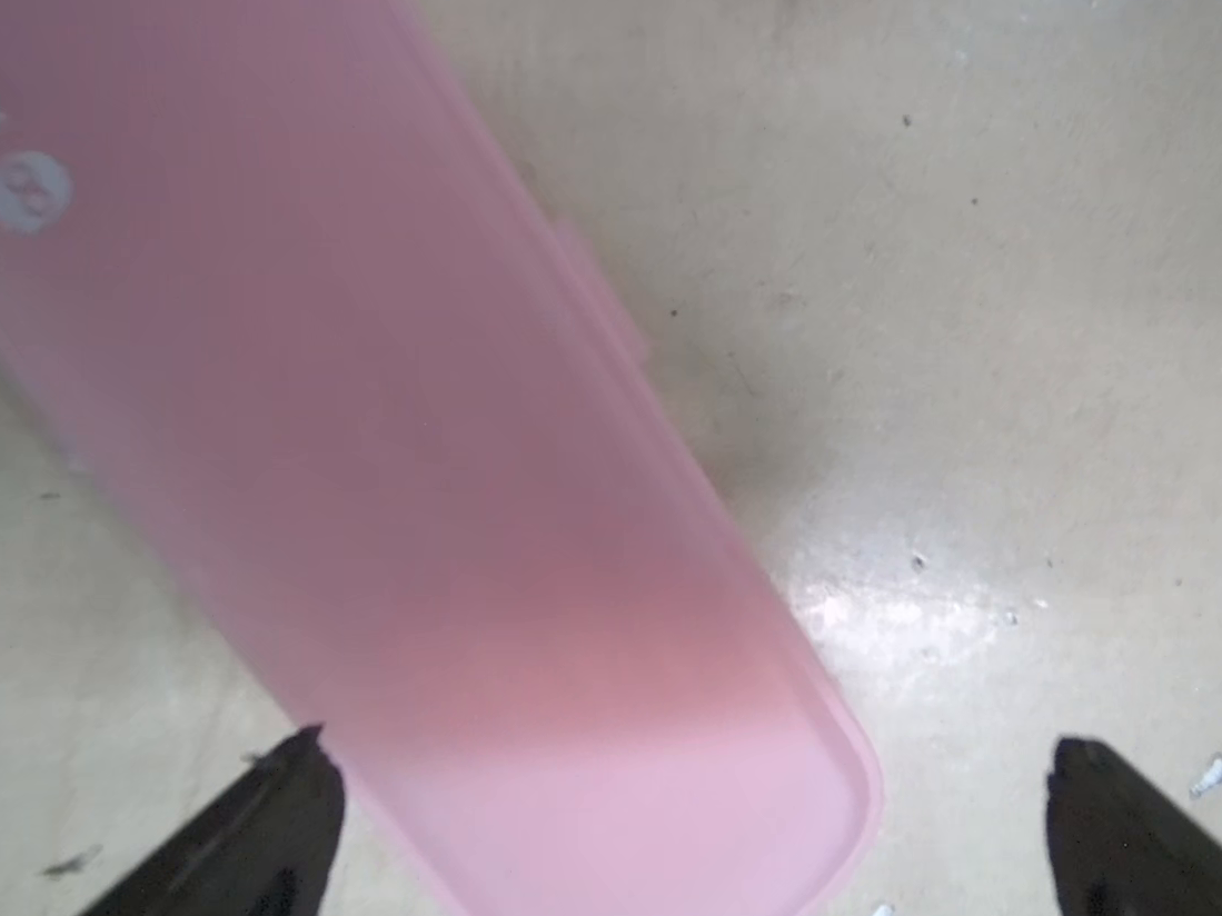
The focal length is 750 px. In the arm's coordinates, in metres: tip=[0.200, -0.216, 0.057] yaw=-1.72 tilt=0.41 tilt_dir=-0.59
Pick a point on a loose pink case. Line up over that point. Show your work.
Loose pink case: at (245, 339)
Where the gripper would land: (666, 624)
Gap right in the image ≈ -0.067 m
Gap up in the image ≈ 0.051 m
Image right, in the arm's axes = (cos(yaw), sin(yaw)) = (cos(-1.72), sin(-1.72)) = (-0.149, -0.989)
Image up, in the arm's axes = (-sin(yaw), cos(yaw)) = (0.989, -0.149)
Move = gap right * image right + gap up * image up = -0.067 * (-0.149, -0.989) + 0.051 * (0.989, -0.149) = (0.060, 0.059) m
Target = tip + move = (0.200, -0.216) + (0.060, 0.059) = (0.260, -0.157) m
Length of the move = sqrt(0.060^2 + 0.059^2) = 0.084 m
Lined up before the move (within 0.02 m)? 0.084 >= 0.02, so no
